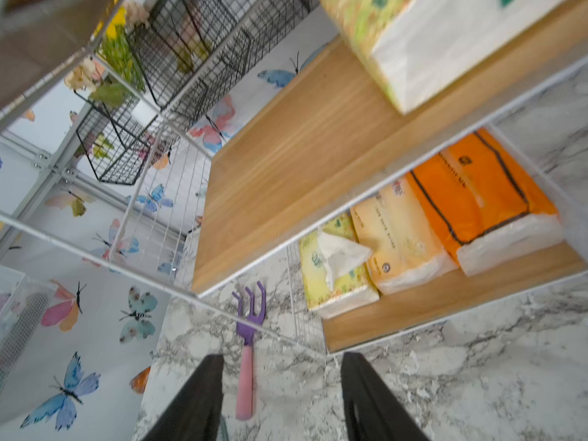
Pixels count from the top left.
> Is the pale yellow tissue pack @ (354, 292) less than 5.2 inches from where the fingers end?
No.
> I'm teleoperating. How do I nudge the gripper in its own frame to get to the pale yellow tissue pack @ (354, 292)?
3.9 inches to the right, then 5.2 inches down, then 7.8 inches forward.
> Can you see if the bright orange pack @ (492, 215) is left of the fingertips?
No.
